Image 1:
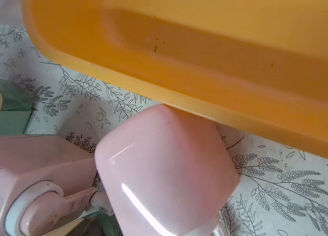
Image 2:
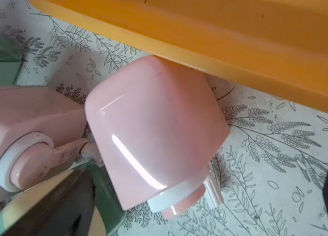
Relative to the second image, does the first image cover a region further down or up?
up
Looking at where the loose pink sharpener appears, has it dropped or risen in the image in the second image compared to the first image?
risen
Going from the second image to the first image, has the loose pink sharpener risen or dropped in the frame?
dropped
